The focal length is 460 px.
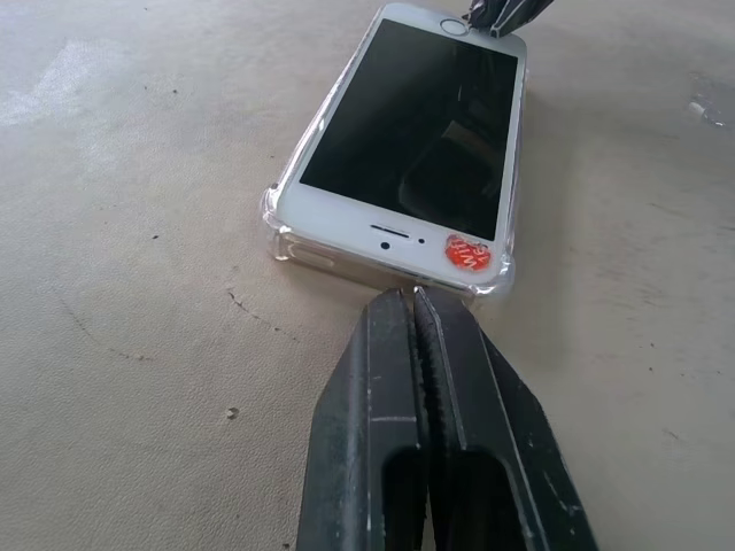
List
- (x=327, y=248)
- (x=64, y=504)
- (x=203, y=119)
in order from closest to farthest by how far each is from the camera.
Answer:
(x=64, y=504) < (x=327, y=248) < (x=203, y=119)

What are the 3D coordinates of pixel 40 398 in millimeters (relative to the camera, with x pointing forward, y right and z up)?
(82, -61, -23)

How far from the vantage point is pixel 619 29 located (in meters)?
0.22

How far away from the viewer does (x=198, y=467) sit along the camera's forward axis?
3.13 inches

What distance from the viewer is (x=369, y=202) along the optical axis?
108 mm

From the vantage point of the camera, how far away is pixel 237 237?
0.11 m

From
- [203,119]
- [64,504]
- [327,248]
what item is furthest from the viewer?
[203,119]

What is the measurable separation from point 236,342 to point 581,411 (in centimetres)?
7.4

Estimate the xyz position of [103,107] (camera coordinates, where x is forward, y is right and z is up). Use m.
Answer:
(0.133, -0.079, 0.051)

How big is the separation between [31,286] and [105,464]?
4.4 centimetres

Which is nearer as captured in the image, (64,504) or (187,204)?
(64,504)

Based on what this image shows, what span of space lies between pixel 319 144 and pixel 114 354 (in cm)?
7.1

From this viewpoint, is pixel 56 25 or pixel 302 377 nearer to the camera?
pixel 302 377

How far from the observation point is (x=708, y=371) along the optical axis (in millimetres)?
103

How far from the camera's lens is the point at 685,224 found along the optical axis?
0.14m

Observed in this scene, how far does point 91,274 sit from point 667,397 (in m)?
0.13

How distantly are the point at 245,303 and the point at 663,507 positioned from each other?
93mm

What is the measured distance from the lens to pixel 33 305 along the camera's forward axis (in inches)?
3.66

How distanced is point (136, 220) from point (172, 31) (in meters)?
0.09

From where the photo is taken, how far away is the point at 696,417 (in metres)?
0.10

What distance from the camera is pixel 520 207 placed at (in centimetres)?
12.9

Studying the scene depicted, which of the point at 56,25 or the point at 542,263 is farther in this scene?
the point at 56,25

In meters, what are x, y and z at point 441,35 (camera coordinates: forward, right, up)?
(0.161, 0.026, 0.087)
